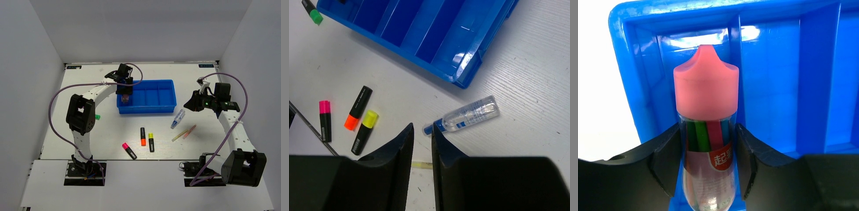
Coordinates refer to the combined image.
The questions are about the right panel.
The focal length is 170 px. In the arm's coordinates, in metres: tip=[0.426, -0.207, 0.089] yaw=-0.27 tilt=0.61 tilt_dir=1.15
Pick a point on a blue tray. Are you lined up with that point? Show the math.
Blue tray: at (630, 88)
Going straight down, the gripper lands at: (708, 126)
Offset right in the image ≈ -0.058 m
Offset up in the image ≈ 0.036 m
Image right, in the arm's axes = (cos(yaw), sin(yaw)) = (cos(-0.27), sin(-0.27)) = (0.964, -0.267)
Image up, in the arm's axes = (-sin(yaw), cos(yaw)) = (0.267, 0.964)
Move = offset right × image right + offset up × image up = -0.058 × (0.964, -0.267) + 0.036 × (0.267, 0.964) = (-0.046, 0.050) m
Goal = tip + move = (0.426, -0.207) + (-0.046, 0.050) = (0.380, -0.157) m
Distance to move = √((-0.046)² + 0.050²) = 0.068 m
Lined up (within 0.02 m)? 0.068 ≥ 0.02, so no
